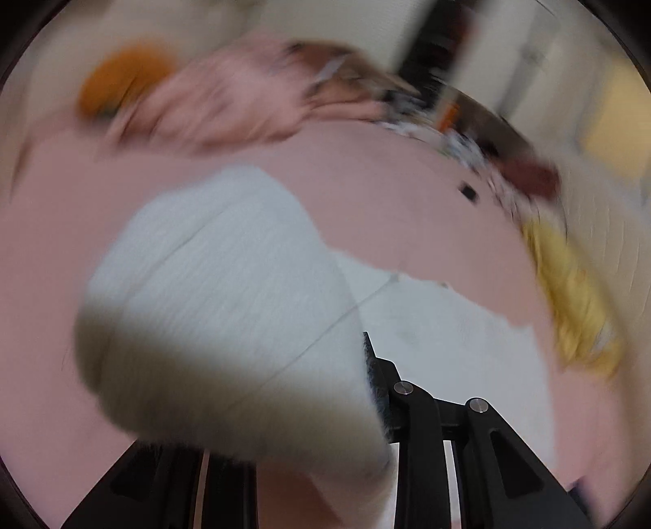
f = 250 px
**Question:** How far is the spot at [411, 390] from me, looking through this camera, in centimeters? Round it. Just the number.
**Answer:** 8

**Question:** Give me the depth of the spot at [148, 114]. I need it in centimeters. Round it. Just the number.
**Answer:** 33

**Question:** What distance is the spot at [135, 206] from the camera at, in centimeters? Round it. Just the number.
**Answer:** 26

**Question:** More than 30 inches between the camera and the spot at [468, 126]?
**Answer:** Yes

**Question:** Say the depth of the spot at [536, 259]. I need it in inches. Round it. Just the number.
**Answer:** 23

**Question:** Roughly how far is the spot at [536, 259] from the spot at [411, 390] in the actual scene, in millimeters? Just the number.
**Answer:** 806

